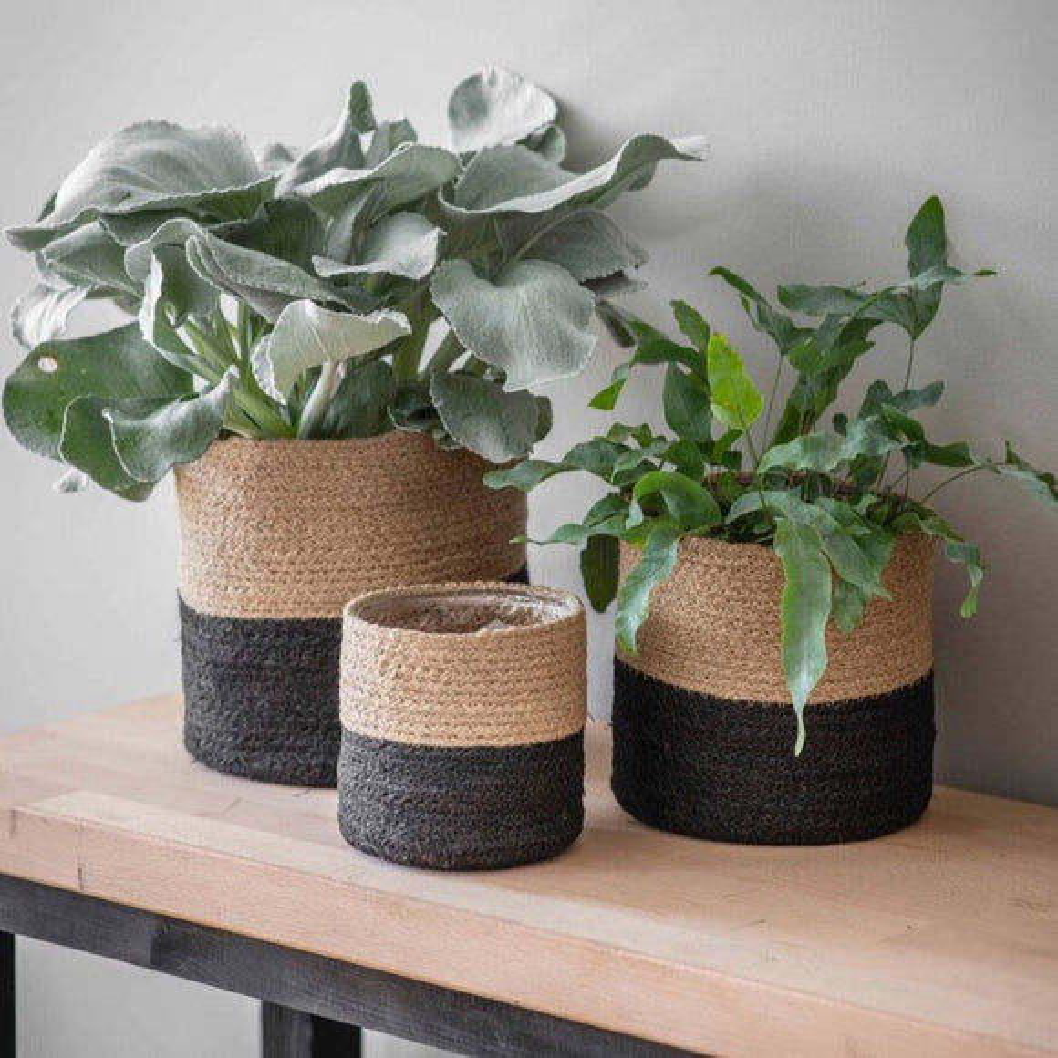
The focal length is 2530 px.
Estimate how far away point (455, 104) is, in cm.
177.2
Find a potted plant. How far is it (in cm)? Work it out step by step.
Pixel: (316, 367)
Edges: (190, 745), (502, 72)
Size in pixels = √((502 - 190)² + (745 - 72)²) = 742 px
Real size ≈ 47.5 cm
Depth = focal length · real size / size in pixels = 2530 · 47.5 / 742 = 162.0 cm
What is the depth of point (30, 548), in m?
2.157
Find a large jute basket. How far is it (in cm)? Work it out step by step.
Pixel: (305, 579)
Edges: (185, 743), (429, 440)
Size in pixels = √((429 - 185)² + (743 - 440)²) = 389 px
Real size ≈ 25.1 cm
Depth = focal length · real size / size in pixels = 2530 · 25.1 / 389 = 163.2 cm
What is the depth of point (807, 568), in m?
1.442
